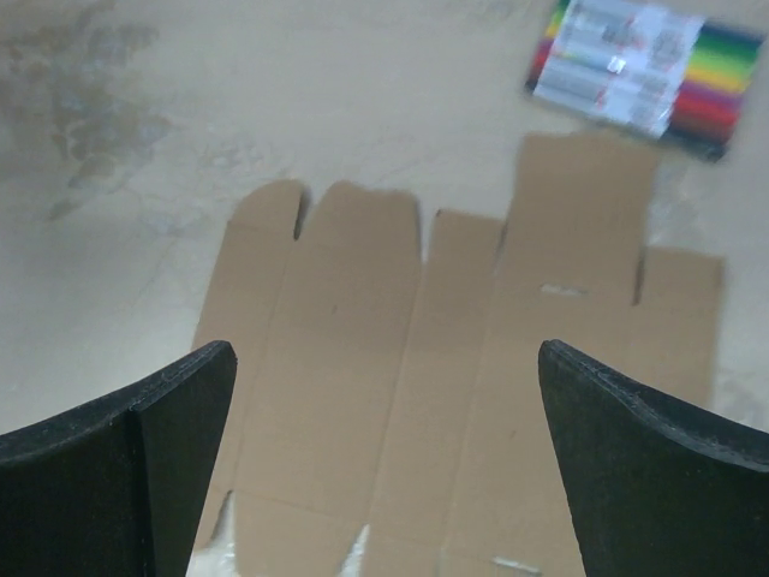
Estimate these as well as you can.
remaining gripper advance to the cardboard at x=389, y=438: 5.9 centimeters
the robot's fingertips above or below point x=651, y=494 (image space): above
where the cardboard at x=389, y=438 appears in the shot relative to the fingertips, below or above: below
